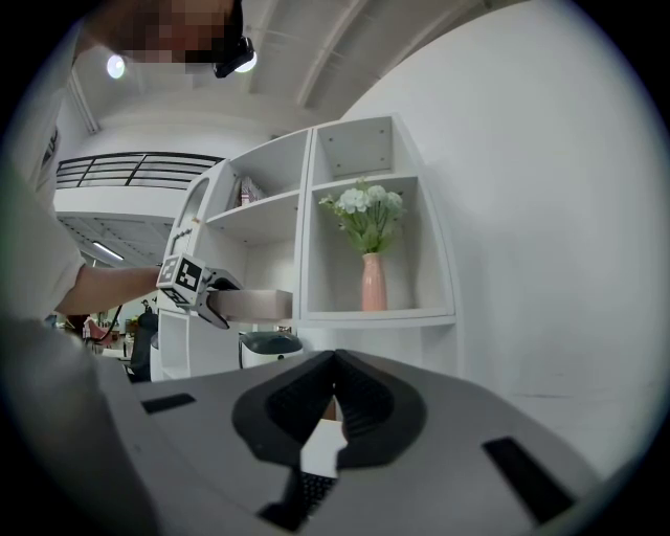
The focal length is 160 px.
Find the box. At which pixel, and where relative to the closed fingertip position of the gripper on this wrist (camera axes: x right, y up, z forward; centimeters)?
(251, 304), offset (-17.6, -2.3, 20.2)

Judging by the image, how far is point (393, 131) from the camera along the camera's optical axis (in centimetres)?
42.1

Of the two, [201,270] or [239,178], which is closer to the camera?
[201,270]

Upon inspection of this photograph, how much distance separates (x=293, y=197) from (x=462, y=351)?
497 millimetres

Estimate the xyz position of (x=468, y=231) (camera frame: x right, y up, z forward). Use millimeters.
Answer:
(400, 112, 394)

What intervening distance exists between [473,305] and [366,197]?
411 millimetres

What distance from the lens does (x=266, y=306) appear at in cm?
30.5

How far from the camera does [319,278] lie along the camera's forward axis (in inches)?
14.82

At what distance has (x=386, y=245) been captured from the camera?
1.152 ft

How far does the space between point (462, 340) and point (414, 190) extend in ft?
1.13

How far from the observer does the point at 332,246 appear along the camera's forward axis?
1.733 ft

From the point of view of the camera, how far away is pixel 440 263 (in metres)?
0.26

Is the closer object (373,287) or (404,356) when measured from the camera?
(373,287)

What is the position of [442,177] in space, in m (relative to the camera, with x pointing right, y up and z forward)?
(0.384, 0.335, 0.468)

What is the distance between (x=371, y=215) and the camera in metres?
0.33

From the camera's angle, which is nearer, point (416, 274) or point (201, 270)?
point (201, 270)

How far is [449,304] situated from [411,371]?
0.725 feet

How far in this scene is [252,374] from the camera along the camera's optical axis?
0.218ft
